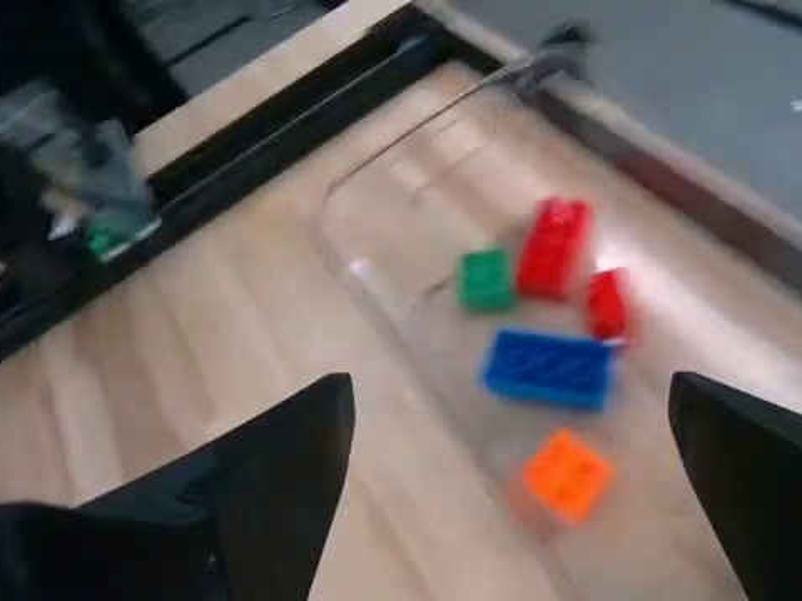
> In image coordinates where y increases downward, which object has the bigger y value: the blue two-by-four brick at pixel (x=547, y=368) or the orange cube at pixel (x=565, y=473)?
the orange cube
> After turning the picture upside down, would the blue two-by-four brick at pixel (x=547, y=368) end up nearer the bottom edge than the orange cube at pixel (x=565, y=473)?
yes
